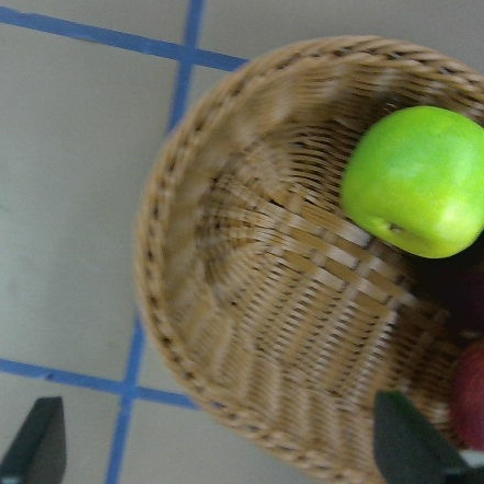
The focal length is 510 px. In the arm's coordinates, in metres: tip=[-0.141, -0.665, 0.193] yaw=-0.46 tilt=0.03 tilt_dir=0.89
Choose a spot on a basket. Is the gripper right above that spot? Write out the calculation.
Basket: at (156, 276)
Where the gripper would land: (196, 287)
Error right in the image ~ -0.023 m
Error up in the image ~ 0.018 m
Image right, in the arm's axes = (cos(yaw), sin(yaw)) = (cos(-0.46), sin(-0.46)) = (0.896, -0.444)
Image up, in the arm's axes = (-sin(yaw), cos(yaw)) = (0.444, 0.896)
Move = error right * image right + error up * image up = -0.023 * (0.896, -0.444) + 0.018 * (0.444, 0.896) = (-0.013, 0.026) m
Goal = tip + move = (-0.141, -0.665) + (-0.013, 0.026) = (-0.154, -0.639) m
Distance to move = sqrt((-0.013)**2 + 0.026**2) = 0.029 m
Lined up (within 0.02 m)? 0.029 >= 0.02, so no
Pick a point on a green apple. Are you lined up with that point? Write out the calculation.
Green apple: at (422, 182)
Where the gripper would land: (196, 287)
Error right in the image ~ 0.121 m
Error up in the image ~ 0.065 m
Image right, in the arm's axes = (cos(yaw), sin(yaw)) = (cos(-0.46), sin(-0.46)) = (0.896, -0.444)
Image up, in the arm's axes = (-sin(yaw), cos(yaw)) = (0.444, 0.896)
Move = error right * image right + error up * image up = 0.121 * (0.896, -0.444) + 0.065 * (0.444, 0.896) = (0.137, 0.005) m
Goal = tip + move = (-0.141, -0.665) + (0.137, 0.005) = (-0.004, -0.660) m
Distance to move = sqrt(0.137**2 + 0.005**2) = 0.137 m
Lined up (within 0.02 m)? 0.137 >= 0.02, so no
